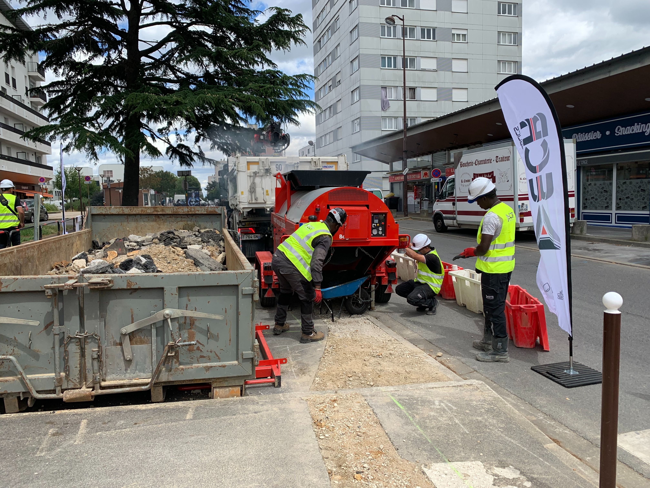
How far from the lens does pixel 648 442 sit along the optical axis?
11.0ft

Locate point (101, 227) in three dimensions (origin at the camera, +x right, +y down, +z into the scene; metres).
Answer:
(-4.06, -0.30, 8.74)

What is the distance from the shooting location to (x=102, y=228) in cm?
873

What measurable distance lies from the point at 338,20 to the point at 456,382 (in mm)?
52230

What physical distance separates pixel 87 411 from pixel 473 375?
3381 mm

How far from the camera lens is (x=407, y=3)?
4497 centimetres

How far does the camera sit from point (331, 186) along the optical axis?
7.40 metres

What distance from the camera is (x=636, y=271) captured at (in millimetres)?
9703

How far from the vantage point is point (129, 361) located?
3562 mm

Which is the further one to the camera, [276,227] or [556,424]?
[276,227]

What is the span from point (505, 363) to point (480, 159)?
41.9 ft

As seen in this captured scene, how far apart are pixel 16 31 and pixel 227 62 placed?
23.1 feet

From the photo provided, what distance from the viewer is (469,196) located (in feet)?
17.1

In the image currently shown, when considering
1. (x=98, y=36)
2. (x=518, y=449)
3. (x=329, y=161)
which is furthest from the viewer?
(x=98, y=36)

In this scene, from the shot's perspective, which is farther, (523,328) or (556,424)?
(523,328)

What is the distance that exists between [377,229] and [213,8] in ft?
45.4

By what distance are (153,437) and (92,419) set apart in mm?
573

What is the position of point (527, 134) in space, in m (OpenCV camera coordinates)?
(1.98, -1.08, 4.70)

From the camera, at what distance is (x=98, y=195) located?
65.9m

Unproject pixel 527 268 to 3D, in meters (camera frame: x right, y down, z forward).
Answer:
(4.46, 0.54, 10.59)

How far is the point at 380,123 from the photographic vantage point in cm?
4562

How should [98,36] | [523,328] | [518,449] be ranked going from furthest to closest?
1. [98,36]
2. [523,328]
3. [518,449]

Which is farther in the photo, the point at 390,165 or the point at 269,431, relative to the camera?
the point at 390,165
